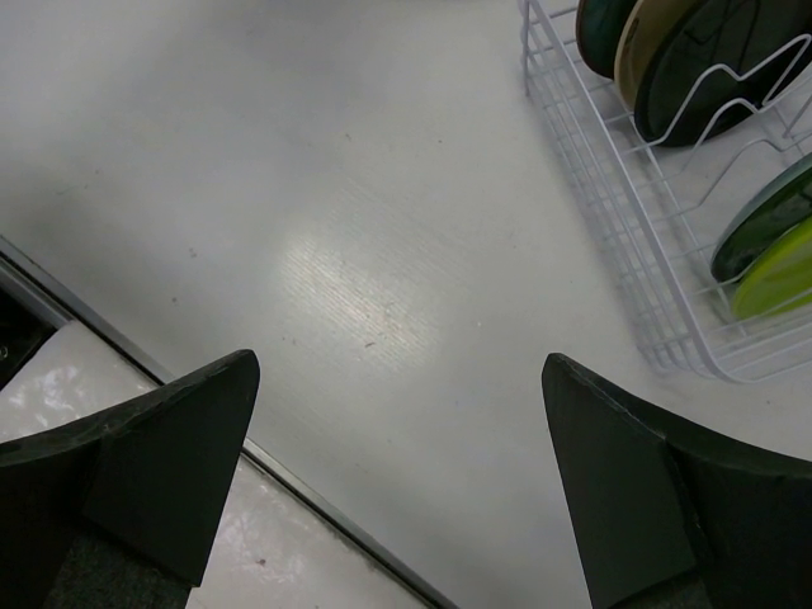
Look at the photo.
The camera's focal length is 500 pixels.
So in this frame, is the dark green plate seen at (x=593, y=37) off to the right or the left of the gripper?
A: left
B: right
B: right
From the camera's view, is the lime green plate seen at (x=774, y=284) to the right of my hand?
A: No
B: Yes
B: Yes
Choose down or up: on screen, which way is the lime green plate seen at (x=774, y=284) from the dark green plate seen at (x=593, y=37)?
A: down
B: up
A: down
